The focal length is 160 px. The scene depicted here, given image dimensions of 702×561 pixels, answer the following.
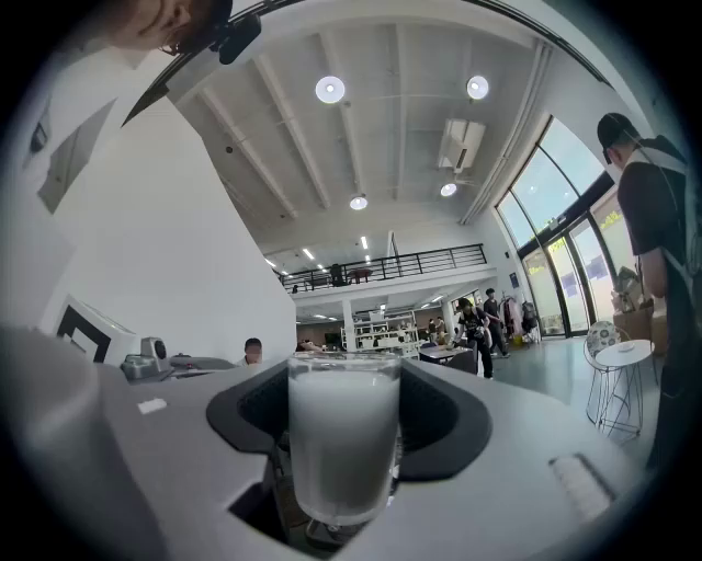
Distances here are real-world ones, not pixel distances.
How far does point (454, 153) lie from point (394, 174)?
6.761ft

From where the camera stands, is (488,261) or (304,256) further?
(304,256)

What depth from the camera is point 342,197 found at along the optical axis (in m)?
5.496

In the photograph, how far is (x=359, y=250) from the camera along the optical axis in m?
7.251

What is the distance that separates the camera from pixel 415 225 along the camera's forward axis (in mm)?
5546

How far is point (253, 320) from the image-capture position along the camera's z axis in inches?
85.64

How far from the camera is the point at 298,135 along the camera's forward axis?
319.3 cm

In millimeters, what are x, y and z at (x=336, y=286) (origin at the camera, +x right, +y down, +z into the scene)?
(-436, 261, 5408)

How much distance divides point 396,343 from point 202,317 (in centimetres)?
462.0

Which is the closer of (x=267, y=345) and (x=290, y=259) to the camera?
(x=267, y=345)

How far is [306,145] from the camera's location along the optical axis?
11.866 feet

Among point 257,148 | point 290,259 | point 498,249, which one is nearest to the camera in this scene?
point 257,148

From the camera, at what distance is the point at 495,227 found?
4.112 meters

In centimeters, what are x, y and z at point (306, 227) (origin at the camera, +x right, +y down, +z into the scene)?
(-162.7, -195.4, 600.7)

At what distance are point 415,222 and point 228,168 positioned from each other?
6.350 m

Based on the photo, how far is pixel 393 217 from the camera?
18.848 ft

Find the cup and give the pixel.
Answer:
(342, 433)

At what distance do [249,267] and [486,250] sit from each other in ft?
22.380
